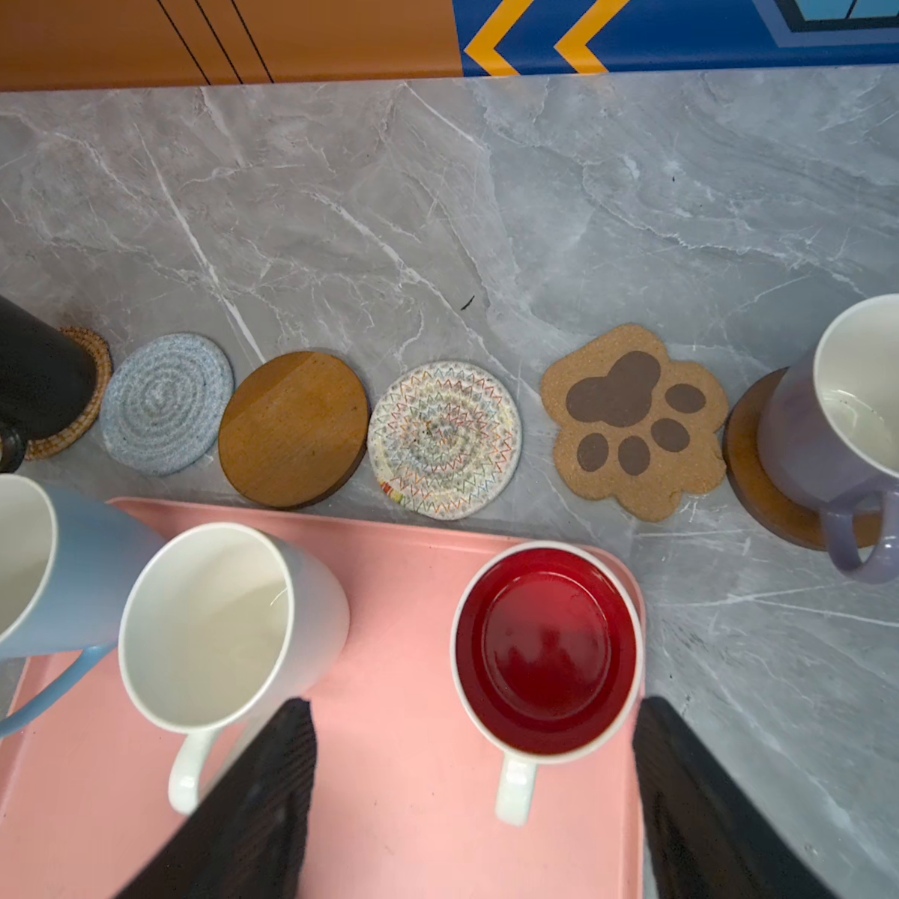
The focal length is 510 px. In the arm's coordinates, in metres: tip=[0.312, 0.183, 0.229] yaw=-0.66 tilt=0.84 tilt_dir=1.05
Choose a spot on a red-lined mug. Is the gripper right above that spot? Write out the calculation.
Red-lined mug: pixel (547, 634)
Going straight down, the gripper lands at: (531, 667)
Gap right in the picture ≈ 0.010 m
Gap up in the picture ≈ 0.017 m
Picture right, in the arm's axes = (cos(yaw), sin(yaw)) = (cos(-0.66), sin(-0.66)) = (0.790, -0.613)
Picture up, in the arm's axes = (-sin(yaw), cos(yaw)) = (0.613, 0.790)
Move = gap right * picture right + gap up * picture up = 0.010 * (0.790, -0.613) + 0.017 * (0.613, 0.790) = (0.018, 0.007) m
New position = tip + move = (0.312, 0.183) + (0.018, 0.007) = (0.330, 0.190) m
Distance to move = sqrt(0.018^2 + 0.007^2) = 0.019 m
Lined up (within 0.02 m)? 0.019 < 0.02, so yes
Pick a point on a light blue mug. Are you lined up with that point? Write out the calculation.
Light blue mug: pixel (22, 566)
Going straight down, the gripper lands at: (531, 667)
Gap right in the picture ≈ -0.291 m
Gap up in the picture ≈ 0.052 m
Picture right, in the arm's axes = (cos(yaw), sin(yaw)) = (cos(-0.66), sin(-0.66)) = (0.790, -0.613)
Picture up, in the arm's axes = (-sin(yaw), cos(yaw)) = (0.613, 0.790)
Move = gap right * picture right + gap up * picture up = -0.291 * (0.790, -0.613) + 0.052 * (0.613, 0.790) = (-0.198, 0.219) m
New position = tip + move = (0.312, 0.183) + (-0.198, 0.219) = (0.114, 0.402) m
Distance to move = sqrt((-0.198)^2 + 0.219^2) = 0.295 m
Lined up (within 0.02 m)? 0.295 >= 0.02, so no
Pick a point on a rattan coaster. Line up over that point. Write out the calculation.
Rattan coaster: pixel (43, 447)
Going straight down, the gripper lands at: (531, 667)
Gap right in the picture ≈ -0.365 m
Gap up in the picture ≈ 0.144 m
Picture right, in the arm's axes = (cos(yaw), sin(yaw)) = (cos(-0.66), sin(-0.66)) = (0.790, -0.613)
Picture up, in the arm's axes = (-sin(yaw), cos(yaw)) = (0.613, 0.790)
Move = gap right * picture right + gap up * picture up = -0.365 * (0.790, -0.613) + 0.144 * (0.613, 0.790) = (-0.200, 0.338) m
New position = tip + move = (0.312, 0.183) + (-0.200, 0.338) = (0.112, 0.521) m
Distance to move = sqrt((-0.200)^2 + 0.338^2) = 0.393 m
Lined up before moving (within 0.02 m)? 0.393 >= 0.02, so no
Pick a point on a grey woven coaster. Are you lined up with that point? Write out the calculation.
Grey woven coaster: pixel (172, 385)
Going straight down, the gripper lands at: (531, 667)
Gap right in the picture ≈ -0.264 m
Gap up in the picture ≈ 0.184 m
Picture right, in the arm's axes = (cos(yaw), sin(yaw)) = (cos(-0.66), sin(-0.66)) = (0.790, -0.613)
Picture up, in the arm's axes = (-sin(yaw), cos(yaw)) = (0.613, 0.790)
Move = gap right * picture right + gap up * picture up = -0.264 * (0.790, -0.613) + 0.184 * (0.613, 0.790) = (-0.096, 0.307) m
New position = tip + move = (0.312, 0.183) + (-0.096, 0.307) = (0.216, 0.490) m
Distance to move = sqrt((-0.096)^2 + 0.307^2) = 0.322 m
Lined up (within 0.02 m)? 0.322 >= 0.02, so no
